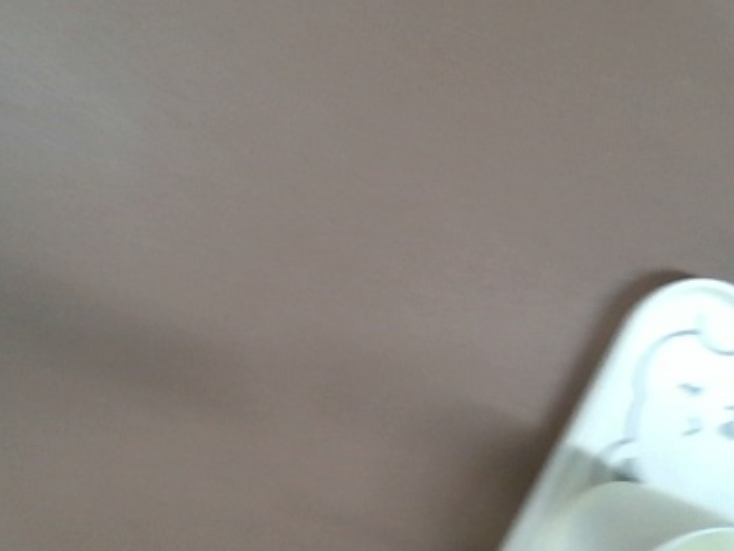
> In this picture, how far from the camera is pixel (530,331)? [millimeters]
304 mm
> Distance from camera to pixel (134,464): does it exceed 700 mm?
No
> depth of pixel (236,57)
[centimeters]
29.2 cm
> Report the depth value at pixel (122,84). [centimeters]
28.9 cm
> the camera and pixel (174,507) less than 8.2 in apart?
No
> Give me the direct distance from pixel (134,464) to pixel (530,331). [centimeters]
16.8 cm
